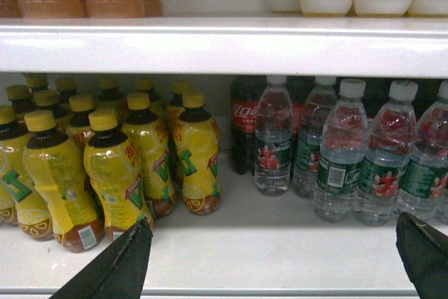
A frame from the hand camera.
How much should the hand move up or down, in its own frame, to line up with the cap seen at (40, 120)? Down: 6.1 centimeters.
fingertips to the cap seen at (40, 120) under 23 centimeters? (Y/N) N.
